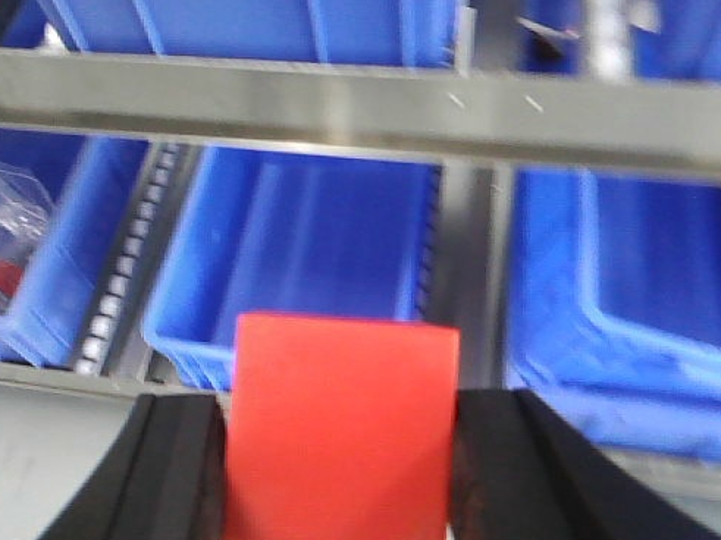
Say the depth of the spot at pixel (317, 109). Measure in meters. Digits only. 0.529
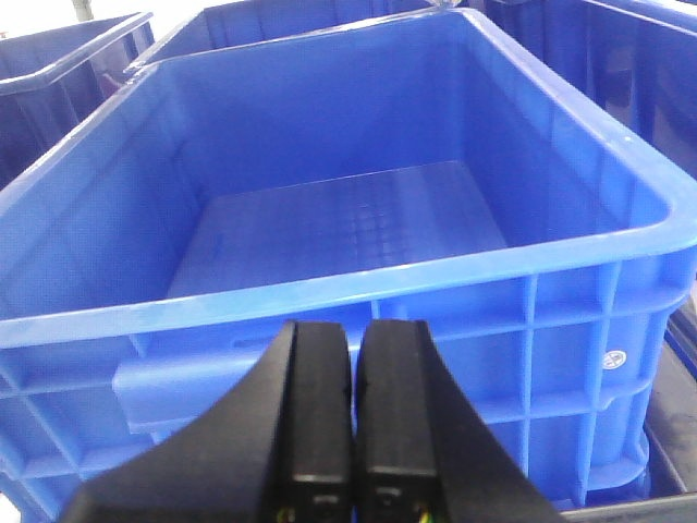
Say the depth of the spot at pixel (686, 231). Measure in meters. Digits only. 0.175
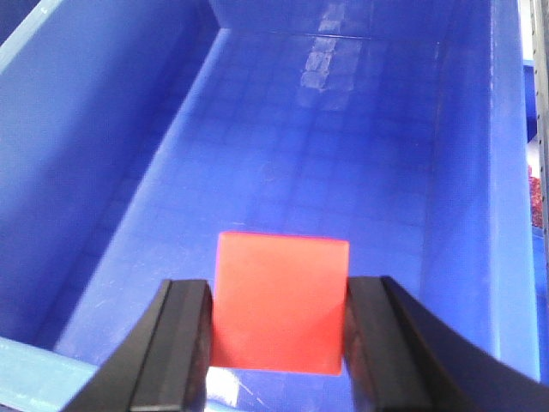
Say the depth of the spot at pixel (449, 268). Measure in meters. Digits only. 0.272
